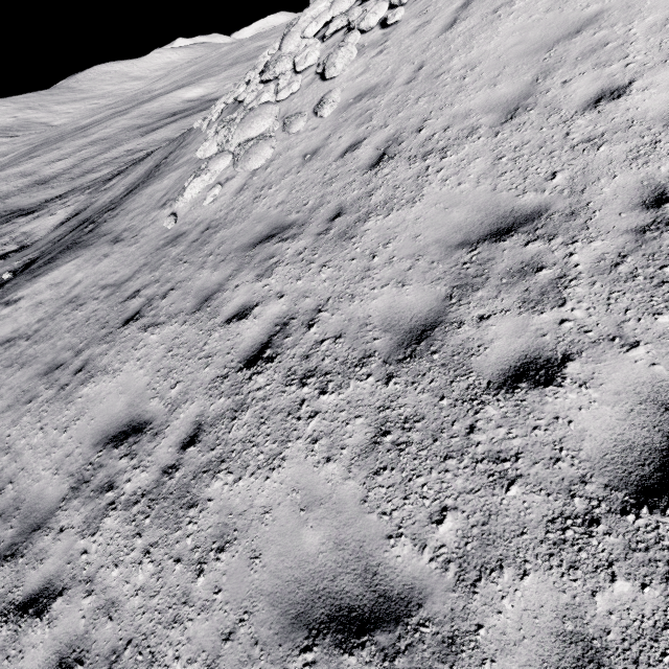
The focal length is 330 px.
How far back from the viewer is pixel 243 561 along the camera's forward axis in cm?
315

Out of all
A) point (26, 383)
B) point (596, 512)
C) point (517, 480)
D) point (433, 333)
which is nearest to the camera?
point (596, 512)

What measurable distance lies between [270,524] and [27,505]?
14.4 feet

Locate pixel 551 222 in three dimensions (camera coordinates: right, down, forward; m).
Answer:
(2.47, -1.28, 3.81)

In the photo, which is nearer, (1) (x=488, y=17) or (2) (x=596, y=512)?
(2) (x=596, y=512)

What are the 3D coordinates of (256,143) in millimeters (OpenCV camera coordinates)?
(-2077, -5088, 8922)

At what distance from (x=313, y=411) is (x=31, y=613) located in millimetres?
3970

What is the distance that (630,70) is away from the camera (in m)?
4.46

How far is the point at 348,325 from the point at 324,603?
9.08 ft

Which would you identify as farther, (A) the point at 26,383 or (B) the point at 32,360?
(B) the point at 32,360

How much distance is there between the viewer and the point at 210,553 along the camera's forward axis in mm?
3334

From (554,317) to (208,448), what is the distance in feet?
13.3

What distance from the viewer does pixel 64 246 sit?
1450 centimetres

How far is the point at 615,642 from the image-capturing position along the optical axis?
6.37 ft

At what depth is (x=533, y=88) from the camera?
516 cm

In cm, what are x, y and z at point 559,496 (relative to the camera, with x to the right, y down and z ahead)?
(163, 117, 242)

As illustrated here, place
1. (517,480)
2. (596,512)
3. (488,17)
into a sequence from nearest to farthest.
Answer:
(596,512) → (517,480) → (488,17)

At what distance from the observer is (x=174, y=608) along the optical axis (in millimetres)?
3182

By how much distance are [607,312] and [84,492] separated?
659 centimetres

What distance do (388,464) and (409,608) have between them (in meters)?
1.03

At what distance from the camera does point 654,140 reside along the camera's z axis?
12.4 ft

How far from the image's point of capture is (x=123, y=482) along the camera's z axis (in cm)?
441
